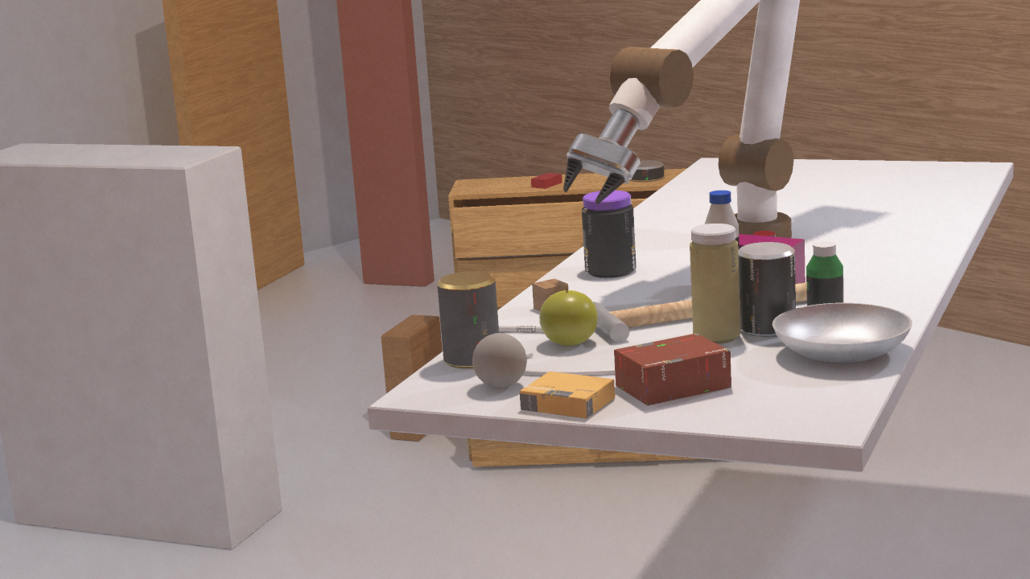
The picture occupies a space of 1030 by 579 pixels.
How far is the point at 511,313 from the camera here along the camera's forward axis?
2.32m

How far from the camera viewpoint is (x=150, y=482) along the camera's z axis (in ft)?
11.85

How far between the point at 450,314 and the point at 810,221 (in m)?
0.85

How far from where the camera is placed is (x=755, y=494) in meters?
3.68

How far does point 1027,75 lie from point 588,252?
2.29m

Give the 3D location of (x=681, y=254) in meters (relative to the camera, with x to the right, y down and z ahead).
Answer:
(0.259, -0.054, 2.566)

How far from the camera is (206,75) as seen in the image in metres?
5.25

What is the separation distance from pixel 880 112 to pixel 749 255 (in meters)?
2.74

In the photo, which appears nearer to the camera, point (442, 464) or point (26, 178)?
point (26, 178)

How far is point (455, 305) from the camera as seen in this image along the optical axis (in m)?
2.08

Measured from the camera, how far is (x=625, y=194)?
96.96 inches

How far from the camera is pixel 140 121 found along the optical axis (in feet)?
18.17

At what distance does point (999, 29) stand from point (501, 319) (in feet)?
8.35

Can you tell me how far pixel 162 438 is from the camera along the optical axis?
11.692 ft

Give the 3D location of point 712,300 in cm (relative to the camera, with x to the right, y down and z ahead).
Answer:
(25.2, 1.4, 211.0)

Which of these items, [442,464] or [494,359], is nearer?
[494,359]

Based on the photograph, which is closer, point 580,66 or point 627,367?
point 627,367

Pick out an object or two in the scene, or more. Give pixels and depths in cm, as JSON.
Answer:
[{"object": "ball", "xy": [499, 360], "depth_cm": 198.6}, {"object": "box", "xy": [567, 394], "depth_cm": 191.2}]
